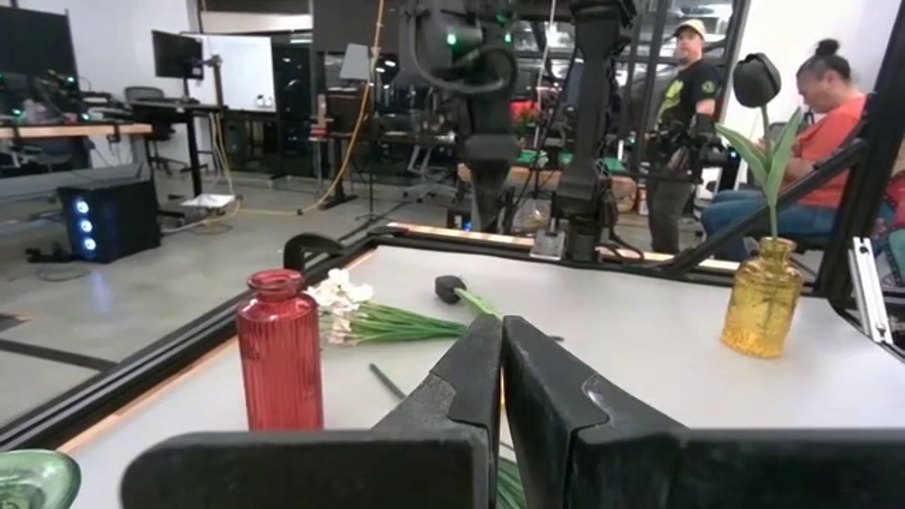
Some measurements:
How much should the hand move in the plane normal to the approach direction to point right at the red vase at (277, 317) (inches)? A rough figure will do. left by 5 in, down by 3 in
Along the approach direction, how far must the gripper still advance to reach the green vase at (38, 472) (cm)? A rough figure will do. 1 cm
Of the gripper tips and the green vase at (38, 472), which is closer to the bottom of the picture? the green vase at (38, 472)
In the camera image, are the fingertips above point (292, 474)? yes
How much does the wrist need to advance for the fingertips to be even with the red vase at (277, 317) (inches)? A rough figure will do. 6 in
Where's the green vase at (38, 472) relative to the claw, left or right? left
